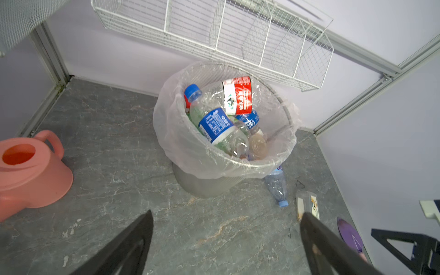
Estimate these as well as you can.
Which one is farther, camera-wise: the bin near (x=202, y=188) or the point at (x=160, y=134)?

the bin near (x=202, y=188)

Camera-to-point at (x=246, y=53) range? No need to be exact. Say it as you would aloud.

fifty-two centimetres

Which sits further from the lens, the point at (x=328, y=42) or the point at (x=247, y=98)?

the point at (x=328, y=42)

